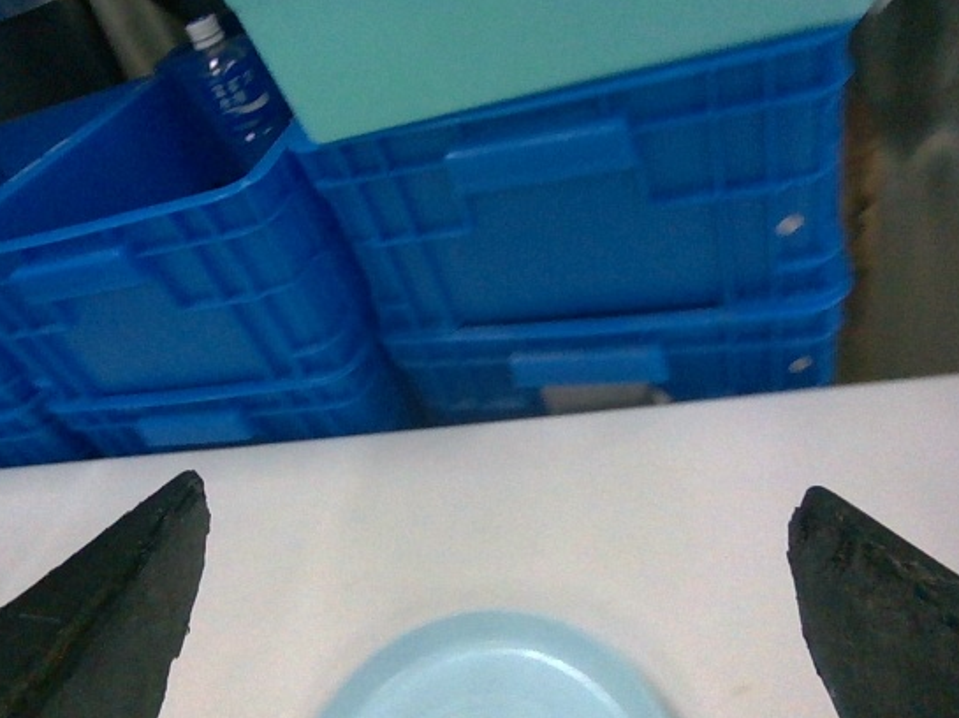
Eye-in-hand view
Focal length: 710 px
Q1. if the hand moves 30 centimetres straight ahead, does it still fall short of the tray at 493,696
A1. No

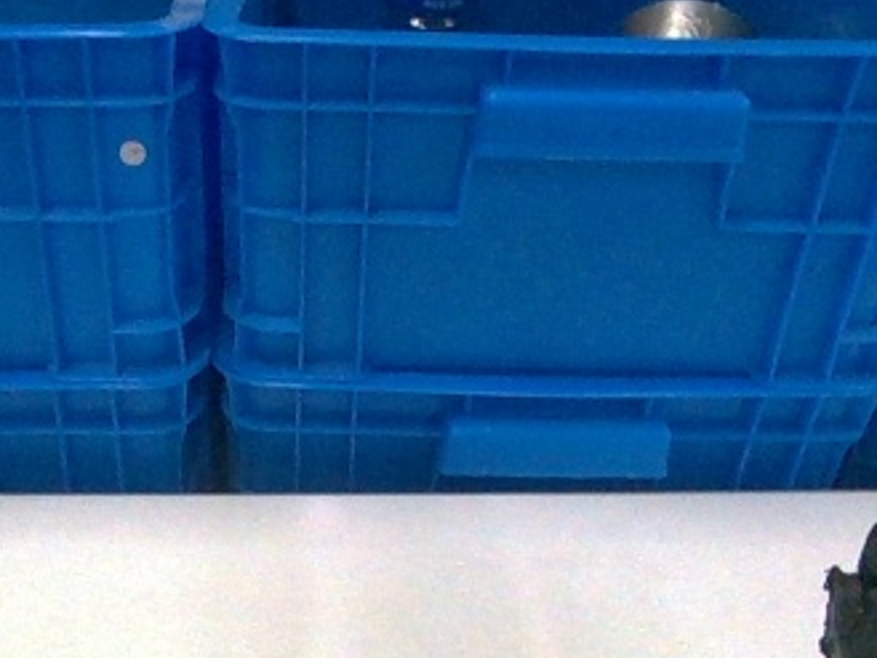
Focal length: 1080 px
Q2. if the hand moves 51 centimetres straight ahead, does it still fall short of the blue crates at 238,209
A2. No

